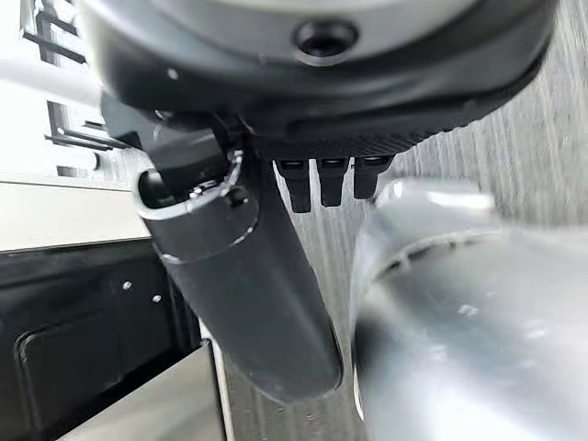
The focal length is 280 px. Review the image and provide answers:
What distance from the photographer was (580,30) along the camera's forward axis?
48.3 cm

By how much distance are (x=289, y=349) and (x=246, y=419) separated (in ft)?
2.747

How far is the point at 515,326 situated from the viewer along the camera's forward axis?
7.5 centimetres

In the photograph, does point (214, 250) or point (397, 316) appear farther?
point (397, 316)

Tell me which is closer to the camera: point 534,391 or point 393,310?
point 534,391

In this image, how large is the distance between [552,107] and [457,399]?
0.678 meters

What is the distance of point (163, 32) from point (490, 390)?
0.320 ft

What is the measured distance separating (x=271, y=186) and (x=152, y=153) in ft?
0.094

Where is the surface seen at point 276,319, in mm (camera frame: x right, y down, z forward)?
(-5, 26, 81)

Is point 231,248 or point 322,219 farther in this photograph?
point 322,219

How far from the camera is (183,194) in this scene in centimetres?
6.6

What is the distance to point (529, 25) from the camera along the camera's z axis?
43 mm

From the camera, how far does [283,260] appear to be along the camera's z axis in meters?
0.077

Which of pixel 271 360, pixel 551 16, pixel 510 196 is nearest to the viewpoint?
pixel 551 16

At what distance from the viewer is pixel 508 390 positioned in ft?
0.206

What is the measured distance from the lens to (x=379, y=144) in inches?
2.68

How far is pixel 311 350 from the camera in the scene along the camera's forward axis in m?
0.092

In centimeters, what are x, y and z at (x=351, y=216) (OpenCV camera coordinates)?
(13.1, -3.1, 62.8)

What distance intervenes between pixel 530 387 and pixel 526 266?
4.4 cm

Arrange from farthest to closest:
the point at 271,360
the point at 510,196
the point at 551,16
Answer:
the point at 510,196
the point at 271,360
the point at 551,16

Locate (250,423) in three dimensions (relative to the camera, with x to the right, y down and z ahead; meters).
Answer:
(-0.118, 0.525, 0.760)

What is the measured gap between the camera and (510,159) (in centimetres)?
53.9
